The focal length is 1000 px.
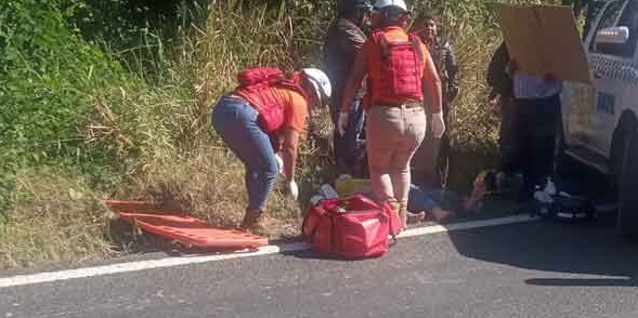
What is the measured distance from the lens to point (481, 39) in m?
11.0

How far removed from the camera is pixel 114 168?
7.43 meters

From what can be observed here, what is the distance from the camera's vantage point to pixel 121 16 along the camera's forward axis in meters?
9.70

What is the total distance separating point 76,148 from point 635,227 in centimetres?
399

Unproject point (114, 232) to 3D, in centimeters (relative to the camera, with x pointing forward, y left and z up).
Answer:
(665, 130, -46)

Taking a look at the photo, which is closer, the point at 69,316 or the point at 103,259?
the point at 69,316

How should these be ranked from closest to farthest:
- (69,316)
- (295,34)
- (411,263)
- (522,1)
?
(69,316)
(411,263)
(295,34)
(522,1)

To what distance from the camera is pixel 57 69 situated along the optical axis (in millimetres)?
8383

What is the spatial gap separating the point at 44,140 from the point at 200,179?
114 centimetres

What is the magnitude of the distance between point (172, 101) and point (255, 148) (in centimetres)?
199

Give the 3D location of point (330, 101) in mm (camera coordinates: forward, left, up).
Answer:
(8510, -103, 491)

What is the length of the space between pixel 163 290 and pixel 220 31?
4.02m

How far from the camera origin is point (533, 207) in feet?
25.0

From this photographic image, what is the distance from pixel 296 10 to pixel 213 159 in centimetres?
264

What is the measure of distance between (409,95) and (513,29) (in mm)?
1857

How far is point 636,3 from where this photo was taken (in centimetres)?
782

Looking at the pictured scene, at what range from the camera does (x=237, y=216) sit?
23.4 feet

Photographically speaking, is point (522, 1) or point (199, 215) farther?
point (522, 1)

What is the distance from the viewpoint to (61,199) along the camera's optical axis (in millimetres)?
6768

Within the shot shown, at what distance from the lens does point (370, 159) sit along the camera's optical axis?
6.75 meters

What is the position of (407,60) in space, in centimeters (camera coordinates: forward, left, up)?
(658, -59, 65)

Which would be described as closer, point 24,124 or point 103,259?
point 103,259

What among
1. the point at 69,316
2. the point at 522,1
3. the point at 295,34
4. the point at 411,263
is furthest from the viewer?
the point at 522,1
